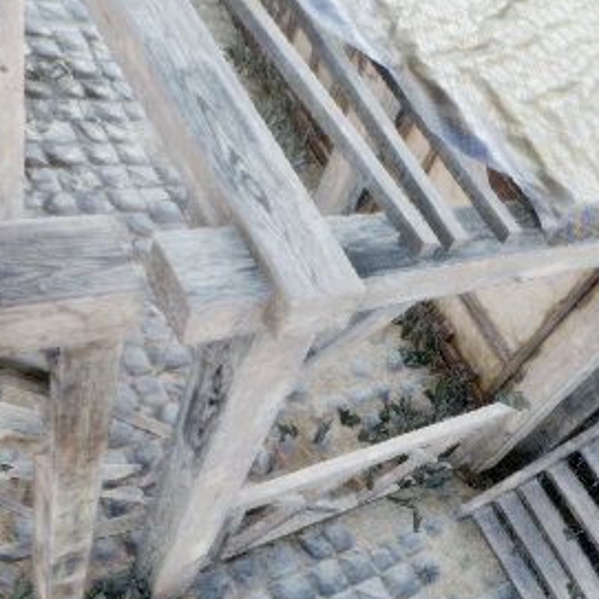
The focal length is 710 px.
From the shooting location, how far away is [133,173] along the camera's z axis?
6.71m

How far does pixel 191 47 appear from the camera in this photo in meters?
2.69

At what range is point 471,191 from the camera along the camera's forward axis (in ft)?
9.15

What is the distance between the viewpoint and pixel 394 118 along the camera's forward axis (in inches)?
247

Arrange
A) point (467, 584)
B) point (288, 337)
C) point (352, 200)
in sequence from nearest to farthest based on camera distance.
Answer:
1. point (288, 337)
2. point (467, 584)
3. point (352, 200)

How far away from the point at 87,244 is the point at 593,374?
13.3ft

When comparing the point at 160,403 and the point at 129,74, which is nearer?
the point at 129,74

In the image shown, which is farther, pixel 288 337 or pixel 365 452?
pixel 365 452

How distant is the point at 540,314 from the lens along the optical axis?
5.35 m

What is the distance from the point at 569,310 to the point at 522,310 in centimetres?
49

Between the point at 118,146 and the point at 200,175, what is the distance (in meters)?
4.62

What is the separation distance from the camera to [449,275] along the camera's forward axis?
259 centimetres

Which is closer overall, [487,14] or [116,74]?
[487,14]

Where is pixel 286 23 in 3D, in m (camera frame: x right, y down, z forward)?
(-0.02, -2.57, 7.76)

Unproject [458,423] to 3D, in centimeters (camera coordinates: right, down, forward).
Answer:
(109, 85, 475)

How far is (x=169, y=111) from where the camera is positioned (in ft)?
8.36

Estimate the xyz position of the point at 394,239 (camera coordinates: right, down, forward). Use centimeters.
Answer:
(34, -19, 251)

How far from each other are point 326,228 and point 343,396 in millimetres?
3613

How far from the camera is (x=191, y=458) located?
3.08 metres

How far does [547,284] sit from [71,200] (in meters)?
3.73

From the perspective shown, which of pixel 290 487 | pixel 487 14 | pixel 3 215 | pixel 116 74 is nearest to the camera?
pixel 487 14

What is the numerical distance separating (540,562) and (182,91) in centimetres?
421

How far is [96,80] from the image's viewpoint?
7309 mm
